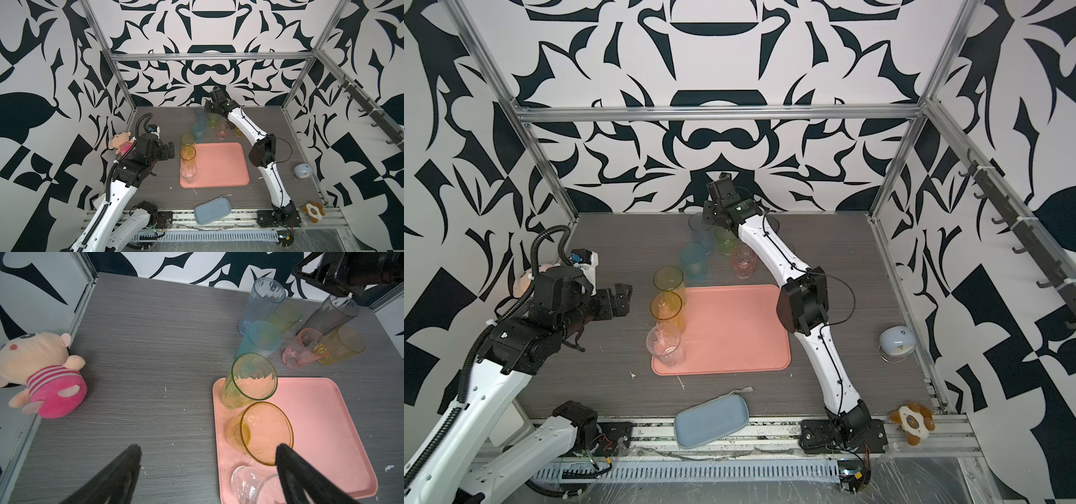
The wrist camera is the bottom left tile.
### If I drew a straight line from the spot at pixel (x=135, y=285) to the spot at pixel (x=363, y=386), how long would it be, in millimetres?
810 millimetres.

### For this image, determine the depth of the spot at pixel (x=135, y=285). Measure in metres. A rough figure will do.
0.48 metres.

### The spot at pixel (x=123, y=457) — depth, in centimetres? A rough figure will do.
8 centimetres.

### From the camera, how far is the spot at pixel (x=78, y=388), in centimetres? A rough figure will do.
27 centimetres.

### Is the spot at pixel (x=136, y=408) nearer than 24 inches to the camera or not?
Yes.

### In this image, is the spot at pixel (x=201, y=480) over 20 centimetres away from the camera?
Yes.

